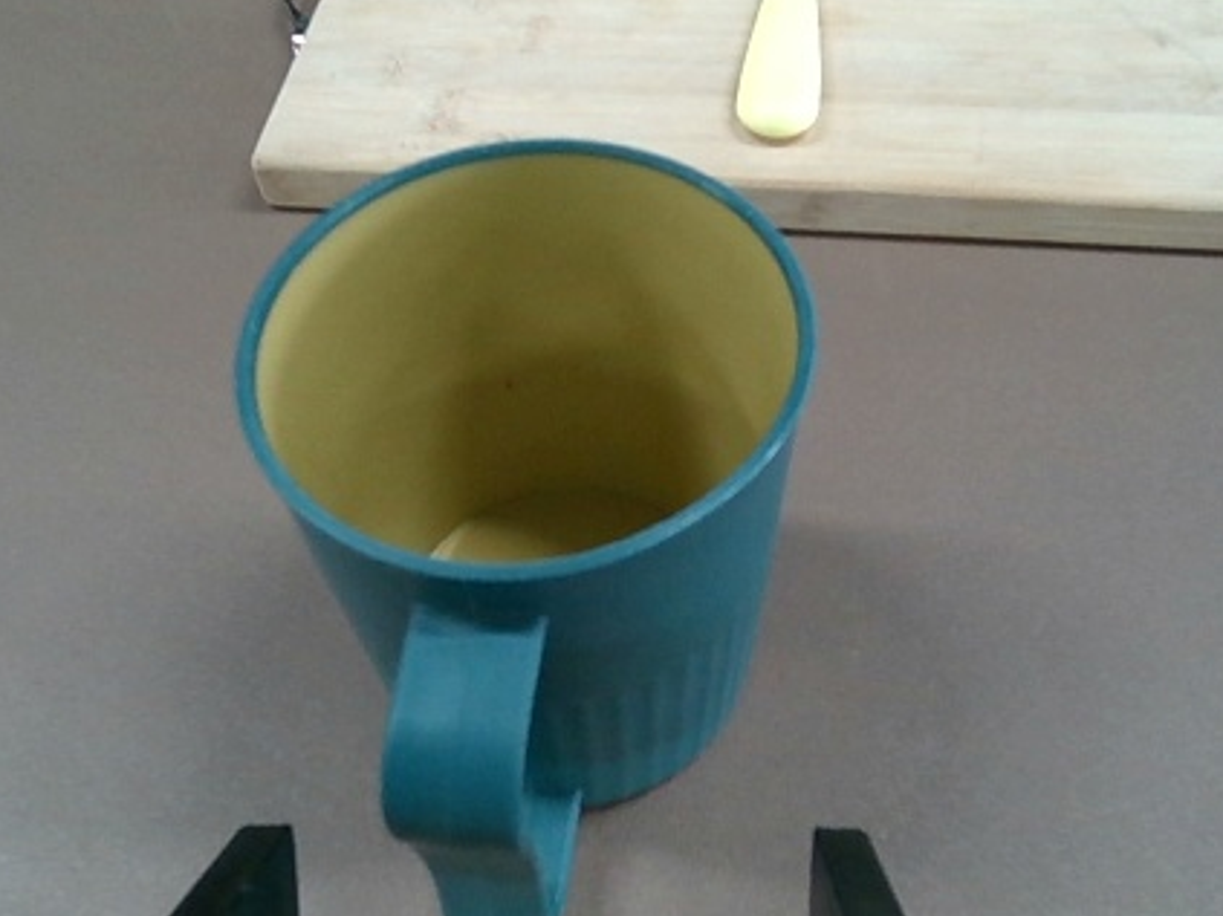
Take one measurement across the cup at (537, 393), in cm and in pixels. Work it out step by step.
True span ≈ 11.6 cm
Opposite edges: (450, 155), (675, 771)
Apparent span = √((675 − 450)² + (771 − 155)²) = 656 px
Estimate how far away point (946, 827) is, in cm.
21.2
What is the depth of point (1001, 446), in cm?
26.2
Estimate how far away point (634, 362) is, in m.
0.217
